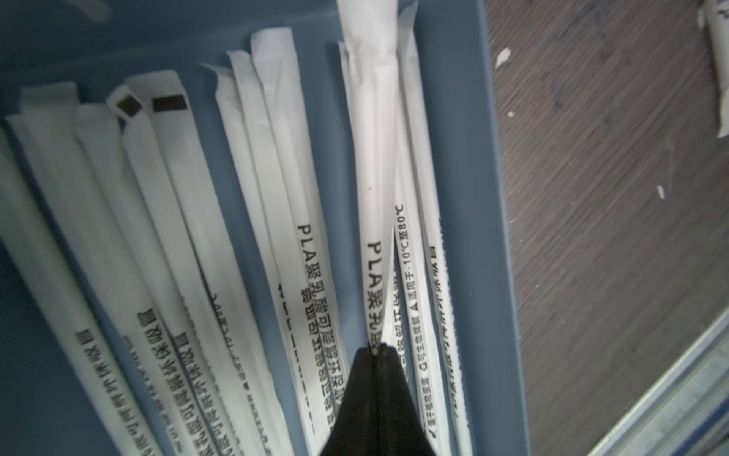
larger camera distance the spot at [442, 328] or the spot at [118, 110]: the spot at [442, 328]
the spot at [183, 262] distance from viewpoint: 4 inches
viewer distance to the spot at [281, 38]: 3 inches
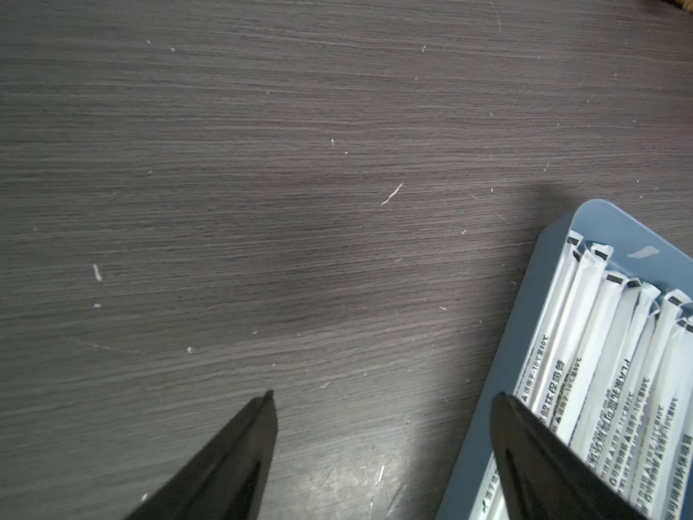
larger camera distance the spot at [127, 288] or the spot at [401, 93]: the spot at [401, 93]
the spot at [300, 360] distance from viewpoint: 7 inches
viewer distance to the spot at [551, 399]: 7 inches
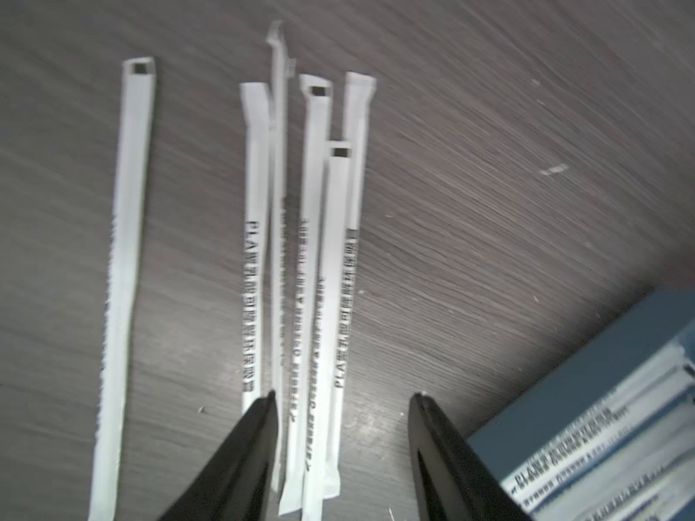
the spot at [72, 119] distance from viewpoint: 5 inches
viewer distance to the spot at [73, 410]: 6 inches
